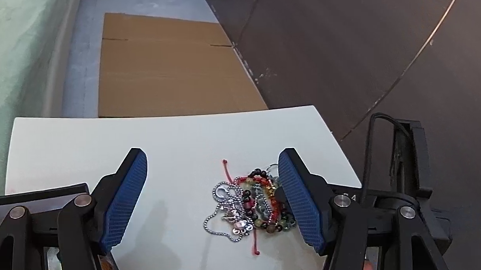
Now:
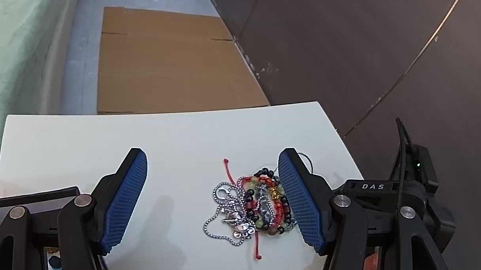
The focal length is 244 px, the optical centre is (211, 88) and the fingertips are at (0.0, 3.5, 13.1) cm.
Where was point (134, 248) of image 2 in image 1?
[133, 249]
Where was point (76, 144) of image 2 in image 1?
[80, 144]
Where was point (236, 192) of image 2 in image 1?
[234, 191]
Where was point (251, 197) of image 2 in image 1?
[248, 197]
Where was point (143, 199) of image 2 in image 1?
[143, 199]
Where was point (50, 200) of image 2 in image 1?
[56, 197]
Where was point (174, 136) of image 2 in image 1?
[173, 138]
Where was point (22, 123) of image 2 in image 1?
[29, 125]
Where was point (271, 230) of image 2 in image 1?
[270, 228]
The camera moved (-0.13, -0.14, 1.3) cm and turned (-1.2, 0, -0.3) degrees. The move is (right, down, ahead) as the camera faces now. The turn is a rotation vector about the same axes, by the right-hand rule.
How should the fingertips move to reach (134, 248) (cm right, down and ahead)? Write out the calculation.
In image 1: (133, 249)
Lens distortion: too large to triangulate
Estimated depth ≈ 16.5 cm
Right of the camera ≈ -6.4 cm
Down from the camera ≈ 13.4 cm
Offset = (right, down, depth) − fingertips = (-6.4, 13.4, 16.5) − (0.0, 3.5, 13.1) = (-6.4, 9.9, 3.4) cm
Between the fingers? no
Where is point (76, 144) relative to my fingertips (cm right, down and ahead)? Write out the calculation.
In image 1: (80, 144)
Lens distortion: too large to triangulate
Estimated depth ≈ 20.9 cm
Right of the camera ≈ -13.3 cm
Down from the camera ≈ 5.5 cm
Offset = (right, down, depth) − fingertips = (-13.3, 5.5, 20.9) − (0.0, 3.5, 13.1) = (-13.3, 2.0, 7.8) cm
Between the fingers? no
